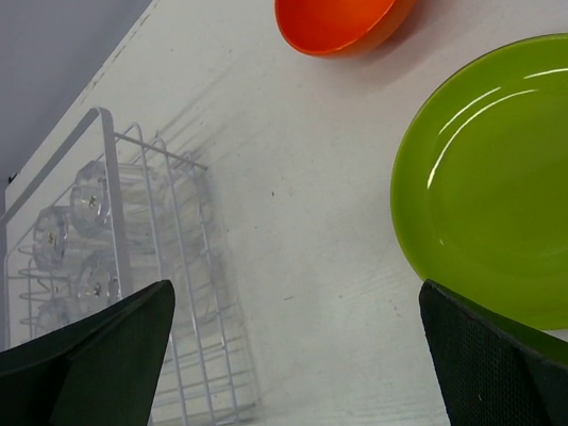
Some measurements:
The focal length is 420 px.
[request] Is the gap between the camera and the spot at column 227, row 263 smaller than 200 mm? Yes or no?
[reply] No
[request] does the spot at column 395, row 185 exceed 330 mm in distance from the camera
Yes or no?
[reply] No
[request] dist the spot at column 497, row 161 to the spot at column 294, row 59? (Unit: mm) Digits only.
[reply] 204
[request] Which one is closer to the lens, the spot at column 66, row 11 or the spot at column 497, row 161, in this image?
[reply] spot at column 497, row 161
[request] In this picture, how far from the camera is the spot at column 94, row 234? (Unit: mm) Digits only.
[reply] 356
